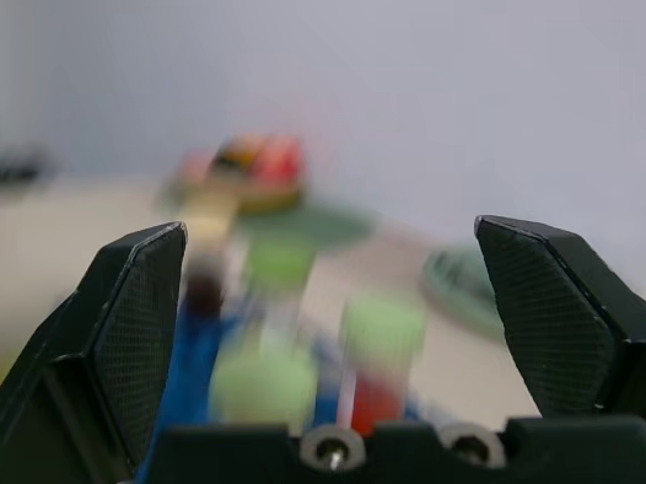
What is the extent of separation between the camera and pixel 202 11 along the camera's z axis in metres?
0.811

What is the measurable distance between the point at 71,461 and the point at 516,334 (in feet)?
0.240

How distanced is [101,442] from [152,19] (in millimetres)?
976

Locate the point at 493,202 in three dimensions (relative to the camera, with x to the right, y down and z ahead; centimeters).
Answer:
(19.8, -4.7, 58.2)

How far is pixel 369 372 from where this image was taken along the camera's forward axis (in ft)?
0.634

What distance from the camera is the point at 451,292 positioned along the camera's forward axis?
0.444 meters

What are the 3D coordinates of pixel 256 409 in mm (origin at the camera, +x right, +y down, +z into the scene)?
(-20, 50, 145)

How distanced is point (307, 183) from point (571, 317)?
0.689 metres

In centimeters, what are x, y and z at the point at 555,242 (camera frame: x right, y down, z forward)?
(3.7, 0.0, 8.0)

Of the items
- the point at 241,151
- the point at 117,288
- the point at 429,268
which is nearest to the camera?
the point at 117,288

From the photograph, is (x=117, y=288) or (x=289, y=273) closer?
(x=117, y=288)

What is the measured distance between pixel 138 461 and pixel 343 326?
130 mm

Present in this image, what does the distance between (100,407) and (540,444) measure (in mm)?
52

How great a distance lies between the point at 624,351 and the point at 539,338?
1.7cm

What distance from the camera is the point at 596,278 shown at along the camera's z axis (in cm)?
7.2

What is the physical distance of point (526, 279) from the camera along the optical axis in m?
0.084

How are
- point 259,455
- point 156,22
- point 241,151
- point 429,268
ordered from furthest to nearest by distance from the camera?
point 156,22 > point 241,151 > point 429,268 > point 259,455

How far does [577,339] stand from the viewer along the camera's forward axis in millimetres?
71

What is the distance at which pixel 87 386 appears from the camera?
0.060 metres

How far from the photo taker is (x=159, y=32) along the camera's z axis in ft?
2.888

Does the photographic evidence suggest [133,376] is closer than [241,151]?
Yes

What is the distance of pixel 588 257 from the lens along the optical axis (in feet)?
0.249

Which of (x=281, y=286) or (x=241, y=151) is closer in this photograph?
(x=281, y=286)
